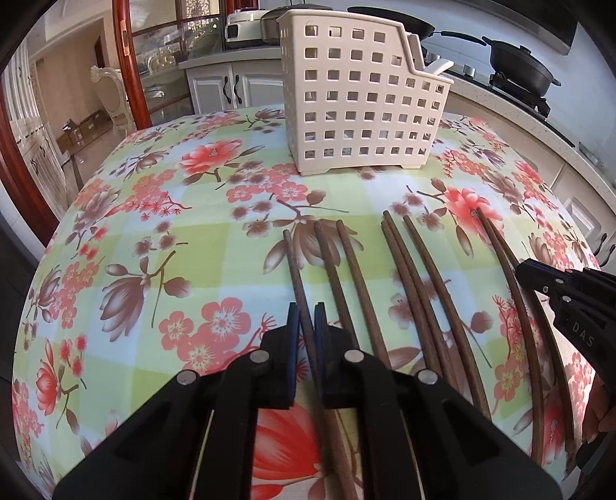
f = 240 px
> From the camera's point of view, which is nearer: the spot at 138,126 or the spot at 226,80?
The spot at 226,80
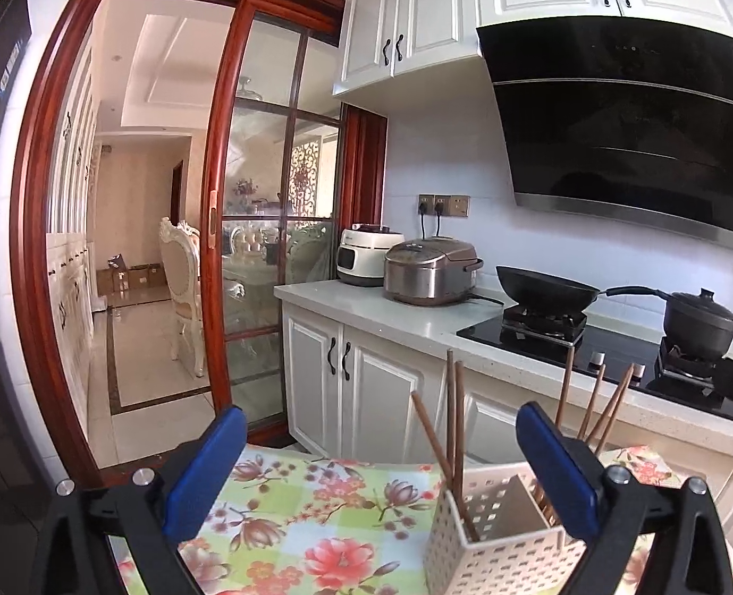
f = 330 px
> From the camera's point of view, which is nearer: the spot at 138,187 or the spot at 429,212?
The spot at 429,212
